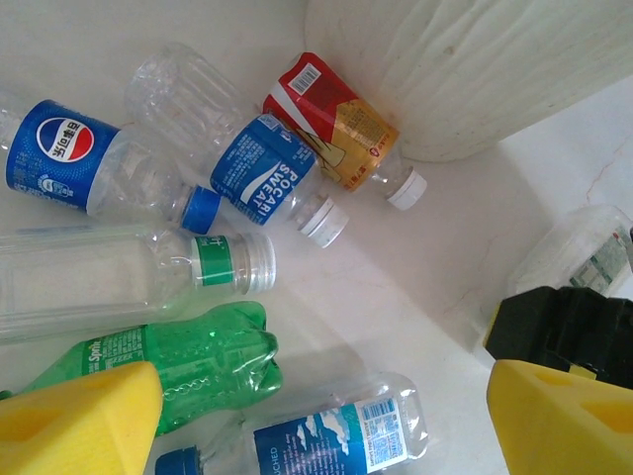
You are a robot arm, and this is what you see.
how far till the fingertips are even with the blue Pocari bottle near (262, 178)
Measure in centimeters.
16.0 centimeters.
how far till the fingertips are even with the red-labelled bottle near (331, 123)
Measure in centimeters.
20.1 centimeters.
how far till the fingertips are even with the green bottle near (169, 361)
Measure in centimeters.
8.4 centimeters.
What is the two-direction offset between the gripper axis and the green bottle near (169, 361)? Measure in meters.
Left 0.079 meters, down 0.074 meters.
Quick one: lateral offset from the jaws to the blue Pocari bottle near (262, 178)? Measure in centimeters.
Left 3.6 centimeters.
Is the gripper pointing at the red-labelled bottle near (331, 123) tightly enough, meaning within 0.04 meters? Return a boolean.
True
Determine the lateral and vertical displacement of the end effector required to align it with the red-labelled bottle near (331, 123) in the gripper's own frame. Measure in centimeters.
Right 0.7 centimeters, up 2.7 centimeters.
